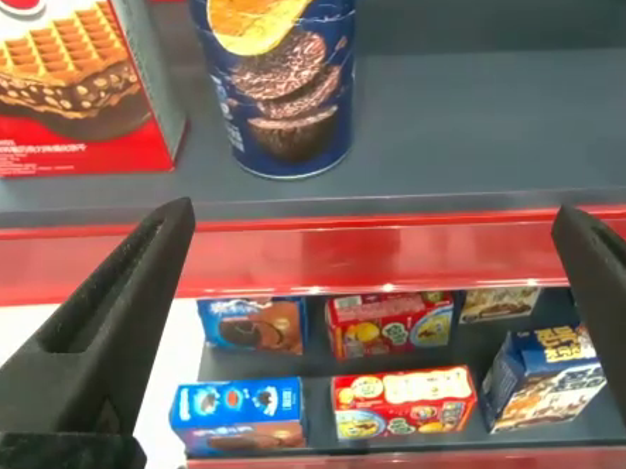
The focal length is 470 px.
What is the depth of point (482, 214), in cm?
22.4
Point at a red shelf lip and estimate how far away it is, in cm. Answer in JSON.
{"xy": [351, 246], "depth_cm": 22.0}
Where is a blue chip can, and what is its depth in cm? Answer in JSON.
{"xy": [287, 82], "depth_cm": 19.9}
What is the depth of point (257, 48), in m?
0.189
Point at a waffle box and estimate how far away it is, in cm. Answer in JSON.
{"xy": [52, 69], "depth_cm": 19.7}
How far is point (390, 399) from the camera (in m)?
0.478
